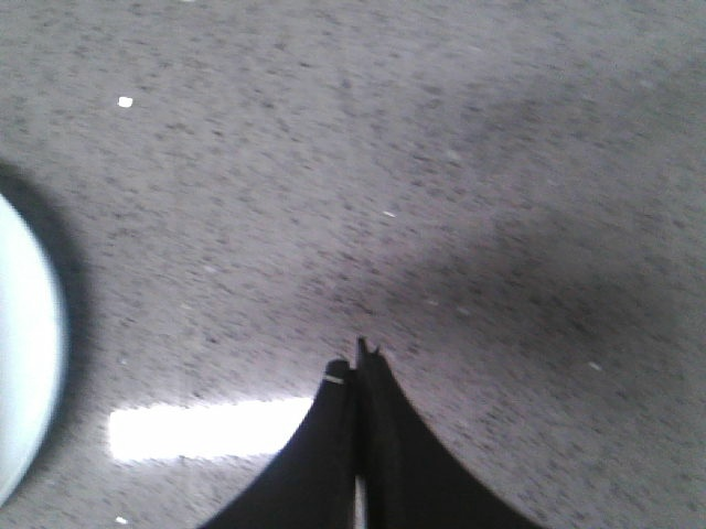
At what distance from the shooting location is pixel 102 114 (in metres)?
0.254

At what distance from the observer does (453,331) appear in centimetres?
23.4

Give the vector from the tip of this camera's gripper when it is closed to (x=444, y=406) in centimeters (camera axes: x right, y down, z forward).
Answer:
(3.7, 3.4, 11.6)

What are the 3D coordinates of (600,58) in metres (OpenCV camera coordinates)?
(0.110, -0.084, 0.240)

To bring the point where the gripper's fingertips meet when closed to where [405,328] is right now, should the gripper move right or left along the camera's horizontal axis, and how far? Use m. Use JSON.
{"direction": "right", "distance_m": 0.021}

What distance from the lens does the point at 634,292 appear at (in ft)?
0.756

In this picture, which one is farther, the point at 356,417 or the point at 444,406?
the point at 444,406

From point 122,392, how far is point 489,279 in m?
0.169

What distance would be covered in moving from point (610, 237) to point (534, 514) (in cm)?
12.0

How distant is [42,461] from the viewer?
24.3cm

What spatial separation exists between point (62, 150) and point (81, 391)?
11.1 centimetres

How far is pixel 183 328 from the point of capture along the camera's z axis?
0.797 feet

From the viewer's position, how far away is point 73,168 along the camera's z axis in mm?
253

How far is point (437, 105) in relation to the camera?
0.243 metres

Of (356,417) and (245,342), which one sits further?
(245,342)

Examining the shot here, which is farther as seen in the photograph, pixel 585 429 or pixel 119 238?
pixel 119 238

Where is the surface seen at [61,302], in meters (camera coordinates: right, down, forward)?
(-0.130, 0.023, 0.248)

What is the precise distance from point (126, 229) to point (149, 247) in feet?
0.045

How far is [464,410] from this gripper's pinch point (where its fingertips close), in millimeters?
129

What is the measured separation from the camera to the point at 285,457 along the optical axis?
0.078 m

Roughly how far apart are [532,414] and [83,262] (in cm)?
20.9

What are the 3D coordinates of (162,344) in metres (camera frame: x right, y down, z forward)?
(-0.083, 0.041, 0.243)

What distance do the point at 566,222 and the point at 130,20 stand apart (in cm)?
21.9

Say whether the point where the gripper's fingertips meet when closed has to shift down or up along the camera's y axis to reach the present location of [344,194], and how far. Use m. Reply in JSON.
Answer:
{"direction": "up", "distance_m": 0.058}

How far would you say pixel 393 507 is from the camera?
0.212ft
